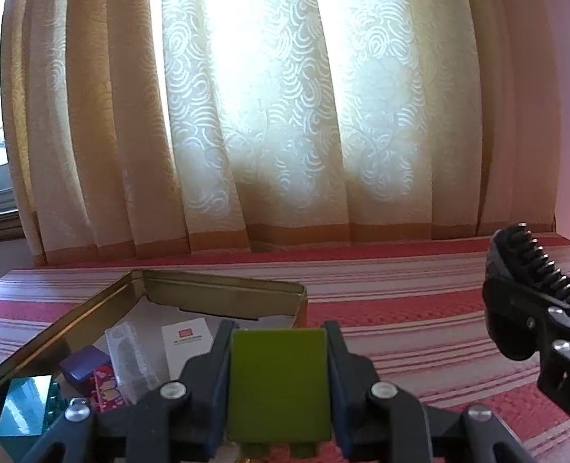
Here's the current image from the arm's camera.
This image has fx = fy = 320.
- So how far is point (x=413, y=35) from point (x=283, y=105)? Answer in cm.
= 23.3
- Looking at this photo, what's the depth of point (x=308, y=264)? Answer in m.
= 0.455
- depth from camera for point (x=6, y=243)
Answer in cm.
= 49.4
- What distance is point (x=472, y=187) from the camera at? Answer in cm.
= 49.7
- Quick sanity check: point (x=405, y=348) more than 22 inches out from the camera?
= no
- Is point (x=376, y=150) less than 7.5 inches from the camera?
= no
